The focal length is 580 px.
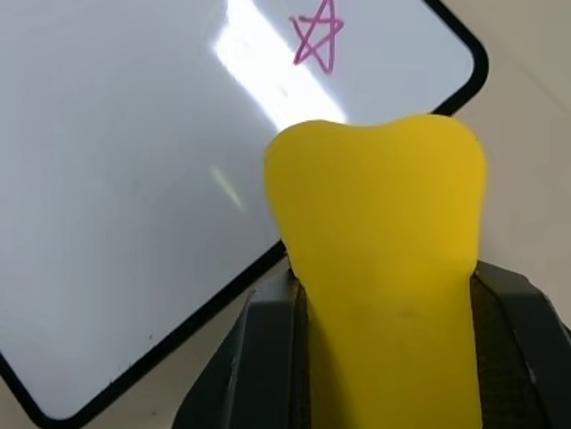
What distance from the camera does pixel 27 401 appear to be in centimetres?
20.5

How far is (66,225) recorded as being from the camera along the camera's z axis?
211 mm

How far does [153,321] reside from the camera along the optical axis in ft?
0.67

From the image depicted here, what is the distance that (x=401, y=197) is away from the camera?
0.302 feet

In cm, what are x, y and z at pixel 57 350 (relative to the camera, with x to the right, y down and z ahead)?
(-7.9, 4.8, 20.6)

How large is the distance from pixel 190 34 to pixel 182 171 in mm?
50

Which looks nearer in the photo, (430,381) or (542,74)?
(430,381)

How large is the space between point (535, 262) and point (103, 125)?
0.17 metres

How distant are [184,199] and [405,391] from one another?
0.14 m

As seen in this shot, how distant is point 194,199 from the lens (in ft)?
0.68

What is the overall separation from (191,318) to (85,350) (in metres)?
0.04

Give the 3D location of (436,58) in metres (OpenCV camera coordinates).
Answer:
(0.053, -0.054, 0.199)

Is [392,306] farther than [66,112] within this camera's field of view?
No

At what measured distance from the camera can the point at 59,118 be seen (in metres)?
0.22

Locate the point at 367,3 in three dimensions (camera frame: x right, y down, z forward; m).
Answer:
(0.029, -0.074, 0.205)

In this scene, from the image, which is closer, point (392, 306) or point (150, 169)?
point (392, 306)

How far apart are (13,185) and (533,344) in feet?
0.65

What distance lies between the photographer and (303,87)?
0.671 ft

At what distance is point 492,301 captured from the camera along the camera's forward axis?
81 millimetres

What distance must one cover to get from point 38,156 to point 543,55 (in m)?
0.19

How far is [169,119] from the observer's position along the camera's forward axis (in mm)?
211
